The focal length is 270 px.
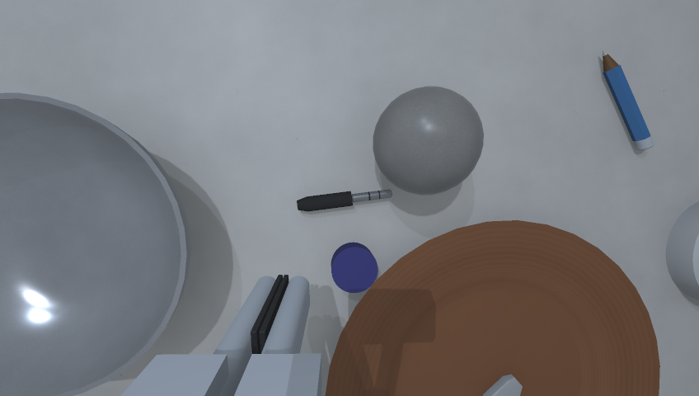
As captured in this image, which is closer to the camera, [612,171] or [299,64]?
[299,64]

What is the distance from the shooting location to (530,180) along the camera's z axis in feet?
0.705

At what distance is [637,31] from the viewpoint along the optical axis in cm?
21.6

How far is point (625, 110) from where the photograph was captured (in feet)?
0.696

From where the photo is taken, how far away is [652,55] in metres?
0.219

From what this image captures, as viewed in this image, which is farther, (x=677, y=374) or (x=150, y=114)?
(x=677, y=374)

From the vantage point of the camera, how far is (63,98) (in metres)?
0.182

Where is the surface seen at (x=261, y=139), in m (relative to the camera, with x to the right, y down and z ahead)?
(-0.064, -0.043, 0.195)

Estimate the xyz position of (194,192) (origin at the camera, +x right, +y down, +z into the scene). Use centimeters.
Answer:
(-11.1, -0.4, 19.3)

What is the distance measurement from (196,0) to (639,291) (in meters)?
0.415

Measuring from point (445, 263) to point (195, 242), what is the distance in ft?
0.600

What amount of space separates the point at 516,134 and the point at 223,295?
0.837 feet

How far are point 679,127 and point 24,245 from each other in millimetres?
503

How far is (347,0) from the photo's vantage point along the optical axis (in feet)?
0.640

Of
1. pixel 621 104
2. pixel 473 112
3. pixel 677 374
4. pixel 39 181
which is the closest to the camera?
pixel 473 112

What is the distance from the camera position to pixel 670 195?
0.227 metres

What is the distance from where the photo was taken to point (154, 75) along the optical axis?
7.33 inches
